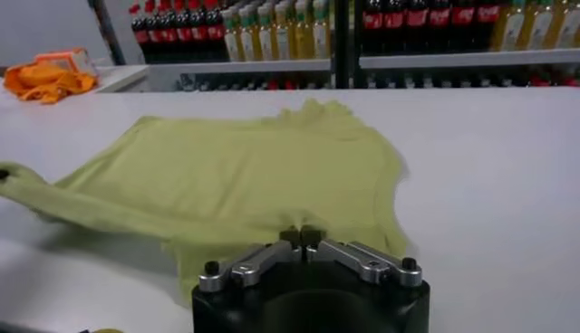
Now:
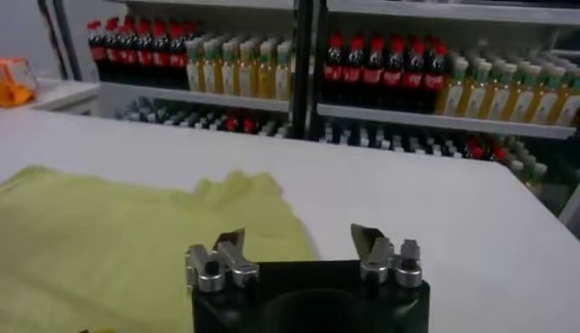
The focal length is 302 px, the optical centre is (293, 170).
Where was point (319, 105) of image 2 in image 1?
[361, 58]
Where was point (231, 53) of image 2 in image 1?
[267, 16]
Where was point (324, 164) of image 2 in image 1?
[380, 108]
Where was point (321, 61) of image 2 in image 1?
[360, 11]
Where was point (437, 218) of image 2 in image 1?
[509, 146]
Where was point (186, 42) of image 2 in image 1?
[221, 11]
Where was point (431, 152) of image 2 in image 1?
hidden
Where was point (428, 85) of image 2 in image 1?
[481, 19]
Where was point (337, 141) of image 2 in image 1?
hidden
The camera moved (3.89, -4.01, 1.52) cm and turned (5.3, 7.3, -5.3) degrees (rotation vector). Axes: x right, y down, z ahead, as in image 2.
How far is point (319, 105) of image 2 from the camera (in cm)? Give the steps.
Same point in image 1: (361, 58)
Lens distortion: small
Corrected for the turn = (361, 58) rotated by (-5.3, -7.3, 5.3) degrees = (328, 95)
Parallax in y = 95 - 105 = -10 px
Pixels from centre = 95 - 170 = -75 px
Depth = (focal length * move down - pixels from centre * move ahead) / parallax = (302 * (-4.01) - (-75) * 1.52) / (-10) = (-1211.02 - (-114)) / (-10) = -1097.02 / (-10) = 109.7 cm
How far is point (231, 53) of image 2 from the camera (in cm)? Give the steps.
Same point in image 1: (267, 16)
Lens distortion: small
Corrected for the turn = (267, 16) rotated by (-5.3, -7.3, 5.3) degrees = (242, 44)
Parallax in x = 242 - 231 = 11 px
Pixels from centre = 242 - 293 = -51 px
Depth = (focal length * move right - pixels from centre * move ahead) / parallax = (302 * 3.89 - (-51) * 1.52) / 11 = (1174.78 - (-77.52)) / 11 = 1252.3 / 11 = 113.8 cm
